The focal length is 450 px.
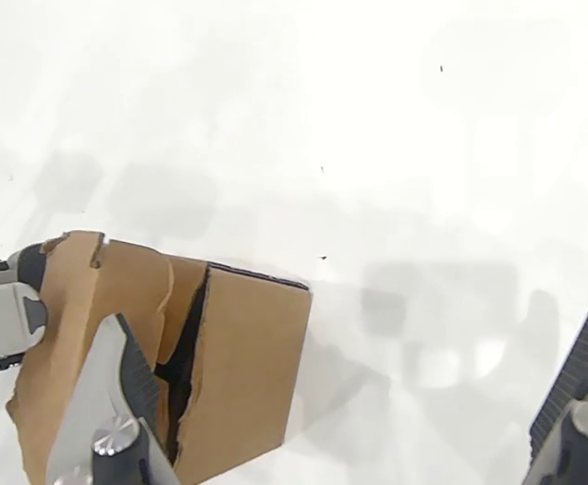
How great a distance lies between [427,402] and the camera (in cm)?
19.2

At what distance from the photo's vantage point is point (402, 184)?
220 mm

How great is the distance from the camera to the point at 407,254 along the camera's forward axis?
211 mm

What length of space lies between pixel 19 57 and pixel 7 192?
10.9 cm

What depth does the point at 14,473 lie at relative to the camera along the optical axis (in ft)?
0.941

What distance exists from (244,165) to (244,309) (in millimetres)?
105

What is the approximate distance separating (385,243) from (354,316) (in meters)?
0.039

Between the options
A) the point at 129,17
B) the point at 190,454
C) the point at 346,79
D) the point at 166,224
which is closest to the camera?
the point at 190,454

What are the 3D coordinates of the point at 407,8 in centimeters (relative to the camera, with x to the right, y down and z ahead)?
(6.2, -12.1, 24.0)

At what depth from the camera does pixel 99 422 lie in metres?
0.087

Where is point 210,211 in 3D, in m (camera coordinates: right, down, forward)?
(-0.044, -0.017, 0.264)

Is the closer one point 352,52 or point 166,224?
point 352,52

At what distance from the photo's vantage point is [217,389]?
0.170m

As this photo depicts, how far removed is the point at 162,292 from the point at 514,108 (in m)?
0.175

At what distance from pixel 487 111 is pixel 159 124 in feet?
0.634

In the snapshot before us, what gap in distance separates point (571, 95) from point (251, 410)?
20.0 cm

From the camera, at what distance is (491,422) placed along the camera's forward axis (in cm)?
17.9

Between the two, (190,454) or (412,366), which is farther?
(412,366)

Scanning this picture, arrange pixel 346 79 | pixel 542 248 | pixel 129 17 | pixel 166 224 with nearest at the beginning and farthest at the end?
pixel 542 248 → pixel 346 79 → pixel 166 224 → pixel 129 17

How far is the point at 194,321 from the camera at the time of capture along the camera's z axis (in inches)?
6.43

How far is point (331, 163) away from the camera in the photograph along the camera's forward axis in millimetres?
238

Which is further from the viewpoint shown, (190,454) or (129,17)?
(129,17)

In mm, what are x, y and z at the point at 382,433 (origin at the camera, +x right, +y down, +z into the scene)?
(43, 89, 197)
